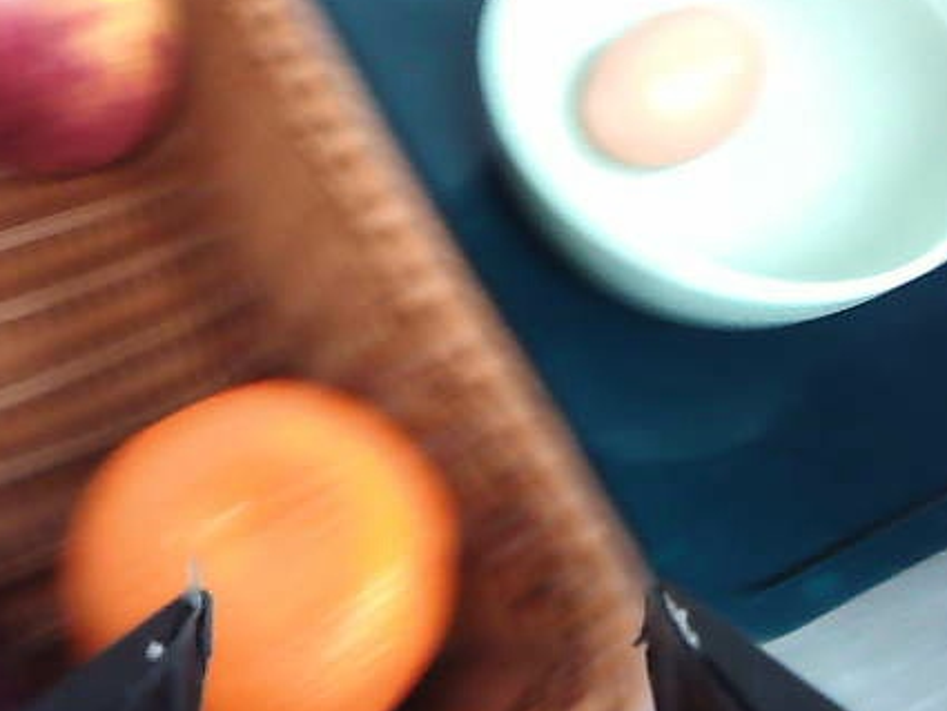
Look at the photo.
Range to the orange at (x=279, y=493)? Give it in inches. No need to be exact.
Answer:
approx. 8 in
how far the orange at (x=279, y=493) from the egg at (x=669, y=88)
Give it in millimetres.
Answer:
approx. 199 mm
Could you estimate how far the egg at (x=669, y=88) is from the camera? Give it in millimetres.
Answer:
approx. 322 mm
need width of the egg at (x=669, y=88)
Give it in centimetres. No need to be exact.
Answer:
approx. 6 cm
